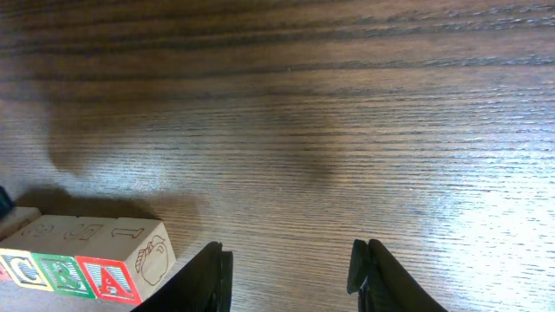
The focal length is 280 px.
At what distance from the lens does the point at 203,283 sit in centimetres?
6.9

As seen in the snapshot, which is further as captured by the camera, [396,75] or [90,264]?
[90,264]

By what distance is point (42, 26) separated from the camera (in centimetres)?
12.0

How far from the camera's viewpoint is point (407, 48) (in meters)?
0.09

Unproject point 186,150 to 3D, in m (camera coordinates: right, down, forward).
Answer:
(-0.040, -0.002, 0.128)

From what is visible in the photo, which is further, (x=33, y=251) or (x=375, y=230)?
(x=33, y=251)

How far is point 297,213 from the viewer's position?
128 millimetres

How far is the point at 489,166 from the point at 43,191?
0.23m

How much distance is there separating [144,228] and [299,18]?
12.6cm

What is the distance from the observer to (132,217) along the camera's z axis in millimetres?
158

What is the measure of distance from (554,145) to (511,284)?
6.3cm

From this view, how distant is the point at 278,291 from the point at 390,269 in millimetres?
99

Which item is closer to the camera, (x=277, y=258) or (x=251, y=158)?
(x=251, y=158)

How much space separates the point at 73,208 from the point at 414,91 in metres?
0.19

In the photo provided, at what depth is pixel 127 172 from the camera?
144 millimetres

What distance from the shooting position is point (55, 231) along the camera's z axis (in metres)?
0.16

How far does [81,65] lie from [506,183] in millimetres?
178

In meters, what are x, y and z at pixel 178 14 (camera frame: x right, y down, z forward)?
(-0.036, -0.052, 0.104)

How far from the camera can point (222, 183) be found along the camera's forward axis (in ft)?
0.43

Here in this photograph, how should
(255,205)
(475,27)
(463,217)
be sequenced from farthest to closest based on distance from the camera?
(255,205) → (463,217) → (475,27)

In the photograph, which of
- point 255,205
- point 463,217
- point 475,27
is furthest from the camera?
point 255,205

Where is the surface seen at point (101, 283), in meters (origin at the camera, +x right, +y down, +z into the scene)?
(-0.086, 0.064, 0.138)

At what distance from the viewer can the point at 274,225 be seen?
135 mm
